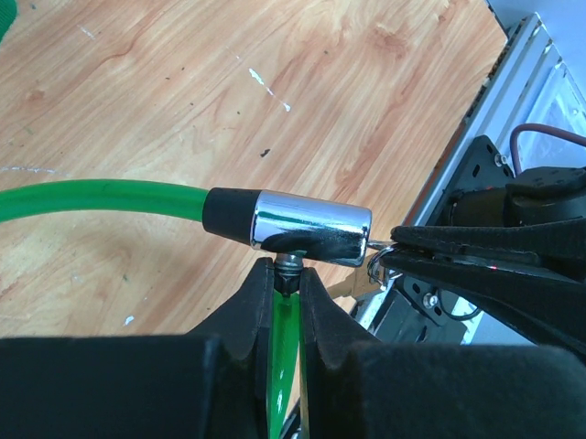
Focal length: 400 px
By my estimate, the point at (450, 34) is 41 cm from the camera.
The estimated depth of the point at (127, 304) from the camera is 24 cm.
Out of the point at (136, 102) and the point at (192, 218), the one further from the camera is the point at (136, 102).
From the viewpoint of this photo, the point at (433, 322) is 37 cm away.
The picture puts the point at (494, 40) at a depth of 45 cm.
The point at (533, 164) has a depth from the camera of 47 cm.
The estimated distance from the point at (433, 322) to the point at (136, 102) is 31 cm.
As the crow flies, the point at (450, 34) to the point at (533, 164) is 19 cm.
